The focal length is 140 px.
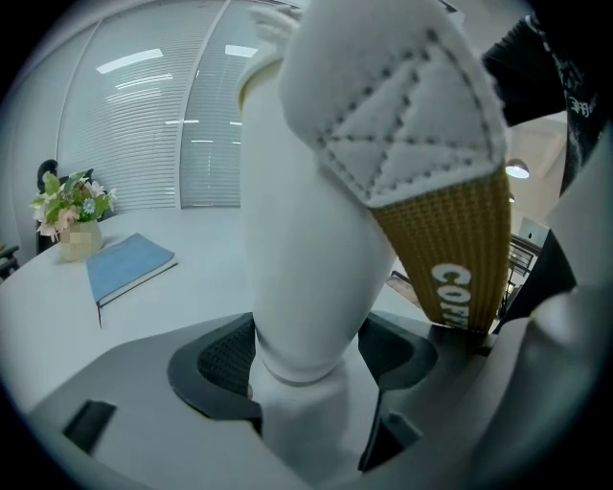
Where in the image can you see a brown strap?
[450,240]

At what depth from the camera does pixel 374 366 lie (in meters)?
0.06

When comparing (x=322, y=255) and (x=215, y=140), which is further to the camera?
(x=215, y=140)

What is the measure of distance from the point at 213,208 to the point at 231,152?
12.67 inches

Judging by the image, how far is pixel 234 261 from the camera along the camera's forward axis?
24.7 cm

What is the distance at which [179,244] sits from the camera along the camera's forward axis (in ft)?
0.90

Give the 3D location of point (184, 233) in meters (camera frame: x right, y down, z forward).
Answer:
(-0.342, -0.030, 0.333)

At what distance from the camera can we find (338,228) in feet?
0.12

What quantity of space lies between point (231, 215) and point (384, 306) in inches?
24.43

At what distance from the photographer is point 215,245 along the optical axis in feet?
0.97

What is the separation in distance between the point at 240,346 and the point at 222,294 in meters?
0.13

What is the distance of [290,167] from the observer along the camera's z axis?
0.109 feet

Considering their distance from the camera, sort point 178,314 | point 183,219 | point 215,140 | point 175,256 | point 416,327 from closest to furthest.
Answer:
point 416,327, point 178,314, point 175,256, point 183,219, point 215,140

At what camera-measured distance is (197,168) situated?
611mm

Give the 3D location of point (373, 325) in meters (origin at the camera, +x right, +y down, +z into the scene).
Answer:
(0.035, 0.043, 0.066)

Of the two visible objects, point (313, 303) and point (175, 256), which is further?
point (175, 256)

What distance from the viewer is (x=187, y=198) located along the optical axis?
639 mm

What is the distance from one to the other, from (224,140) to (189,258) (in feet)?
2.43
